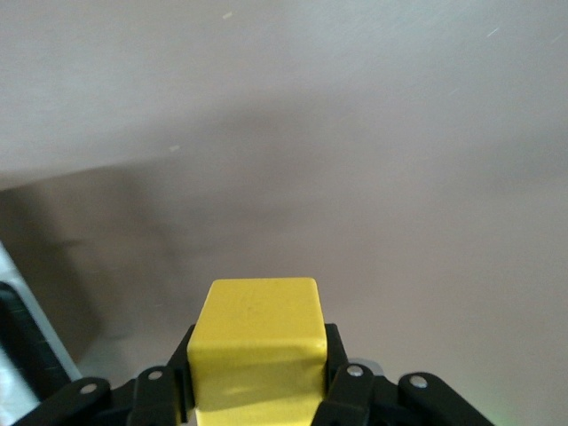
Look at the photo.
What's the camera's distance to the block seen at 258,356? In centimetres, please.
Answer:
Around 12.4 cm
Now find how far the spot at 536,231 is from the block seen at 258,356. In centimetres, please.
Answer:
Around 40.0 cm
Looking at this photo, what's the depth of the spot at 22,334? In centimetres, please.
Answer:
Around 34.8 cm
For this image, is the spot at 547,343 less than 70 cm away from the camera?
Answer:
Yes
